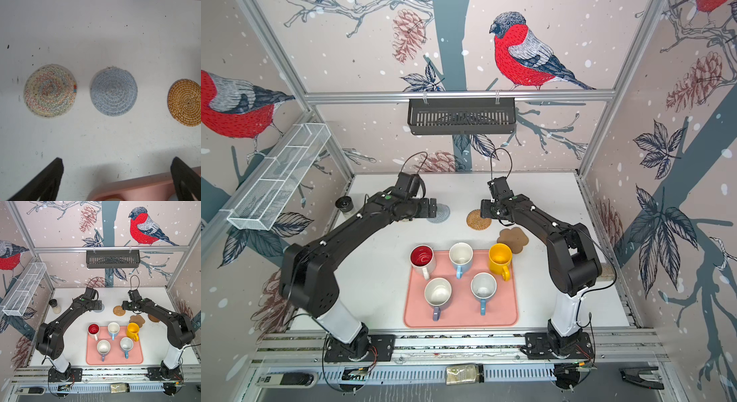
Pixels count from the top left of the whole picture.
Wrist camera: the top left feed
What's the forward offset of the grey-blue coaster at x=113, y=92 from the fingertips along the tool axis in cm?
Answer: 17.1
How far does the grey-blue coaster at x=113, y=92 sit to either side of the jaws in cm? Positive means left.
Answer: +0.5
